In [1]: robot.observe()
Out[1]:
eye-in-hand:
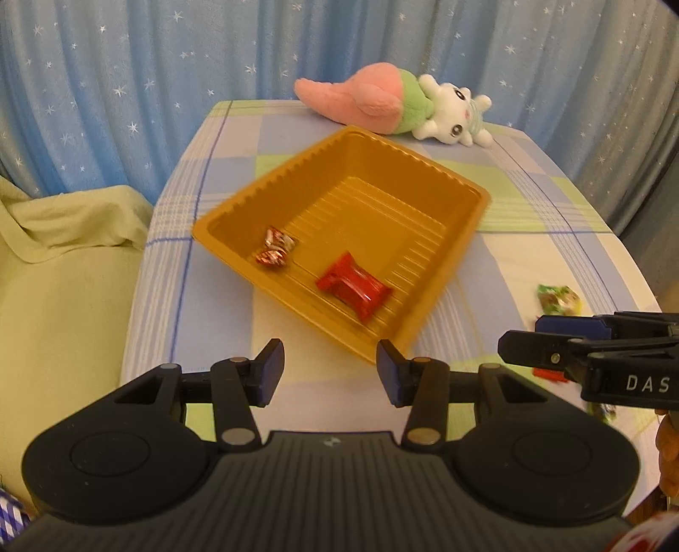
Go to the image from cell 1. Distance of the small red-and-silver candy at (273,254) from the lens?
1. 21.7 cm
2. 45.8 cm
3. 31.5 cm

3

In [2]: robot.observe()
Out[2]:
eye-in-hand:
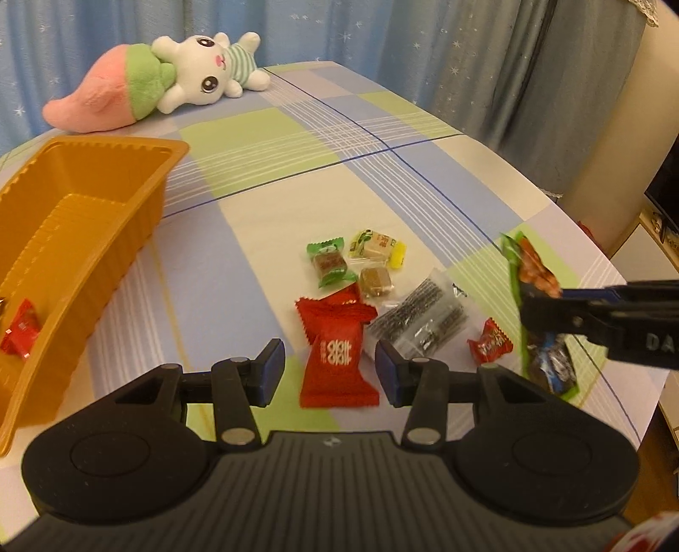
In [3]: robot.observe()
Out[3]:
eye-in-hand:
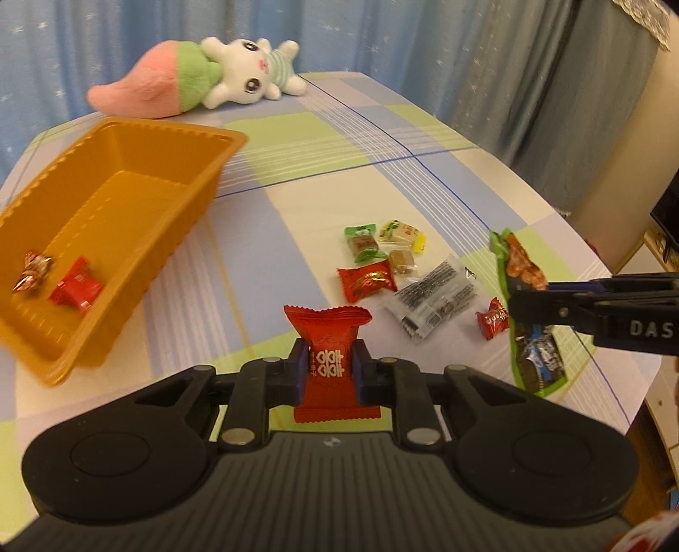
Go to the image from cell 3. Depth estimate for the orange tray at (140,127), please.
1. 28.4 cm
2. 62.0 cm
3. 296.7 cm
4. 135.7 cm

1

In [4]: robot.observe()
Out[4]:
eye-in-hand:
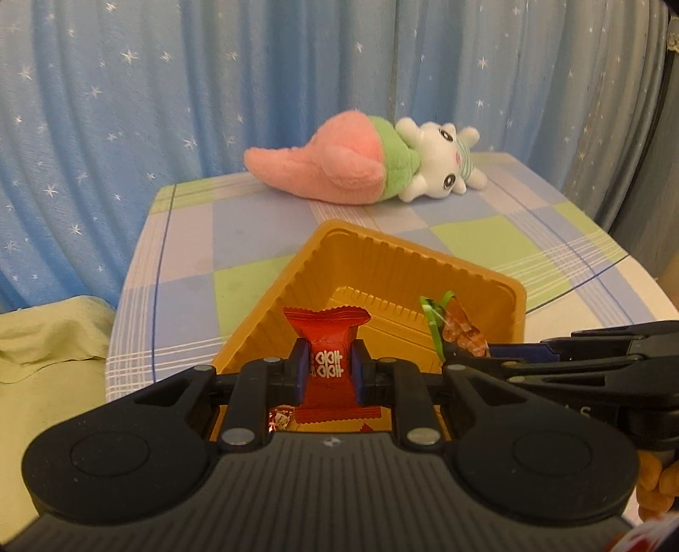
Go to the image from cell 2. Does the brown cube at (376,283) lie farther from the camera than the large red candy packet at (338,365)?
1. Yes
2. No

1

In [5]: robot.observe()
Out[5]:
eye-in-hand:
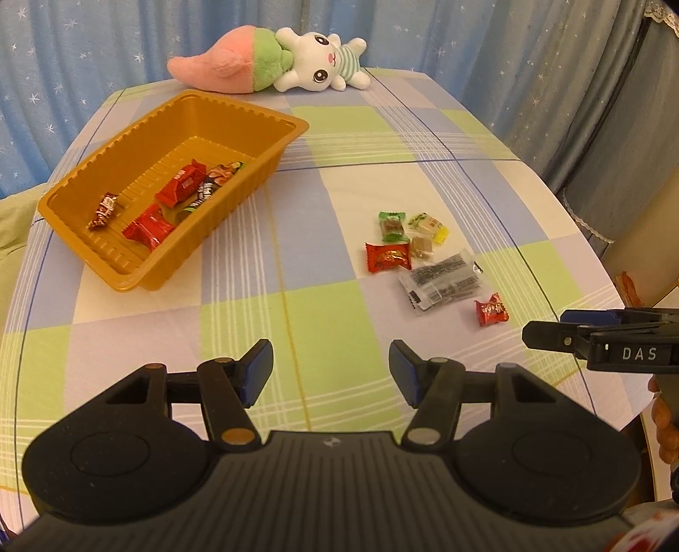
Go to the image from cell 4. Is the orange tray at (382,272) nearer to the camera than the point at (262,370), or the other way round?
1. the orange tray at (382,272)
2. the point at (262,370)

2

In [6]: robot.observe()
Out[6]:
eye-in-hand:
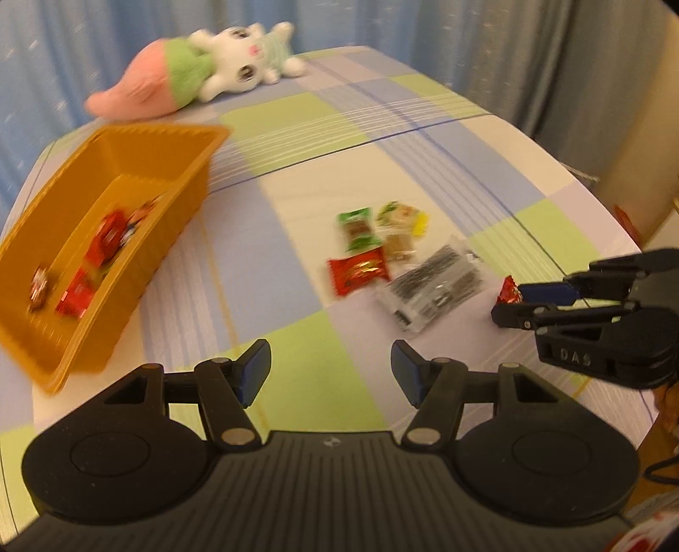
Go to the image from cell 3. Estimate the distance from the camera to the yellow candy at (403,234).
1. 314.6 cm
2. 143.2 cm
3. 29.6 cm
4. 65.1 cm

3

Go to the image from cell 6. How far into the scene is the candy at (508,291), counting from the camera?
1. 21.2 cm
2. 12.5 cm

1

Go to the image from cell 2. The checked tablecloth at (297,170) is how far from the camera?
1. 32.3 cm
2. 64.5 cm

1

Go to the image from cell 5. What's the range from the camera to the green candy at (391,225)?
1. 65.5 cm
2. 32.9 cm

2

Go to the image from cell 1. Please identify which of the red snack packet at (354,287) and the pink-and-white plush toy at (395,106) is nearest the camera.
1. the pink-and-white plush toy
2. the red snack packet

2

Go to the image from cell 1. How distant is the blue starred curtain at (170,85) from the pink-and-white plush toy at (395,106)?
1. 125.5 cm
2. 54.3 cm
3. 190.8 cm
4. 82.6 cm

2

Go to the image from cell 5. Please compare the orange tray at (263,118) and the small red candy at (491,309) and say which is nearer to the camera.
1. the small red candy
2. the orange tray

1

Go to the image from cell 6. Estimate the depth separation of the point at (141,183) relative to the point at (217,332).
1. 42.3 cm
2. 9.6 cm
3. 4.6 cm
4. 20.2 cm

2

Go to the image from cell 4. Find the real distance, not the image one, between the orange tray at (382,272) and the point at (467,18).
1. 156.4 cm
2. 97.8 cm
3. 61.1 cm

3

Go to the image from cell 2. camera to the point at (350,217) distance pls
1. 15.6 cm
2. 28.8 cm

2

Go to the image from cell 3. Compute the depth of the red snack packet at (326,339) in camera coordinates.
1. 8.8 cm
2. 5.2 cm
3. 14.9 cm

3

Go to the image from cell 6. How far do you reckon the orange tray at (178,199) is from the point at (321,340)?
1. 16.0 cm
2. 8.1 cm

1

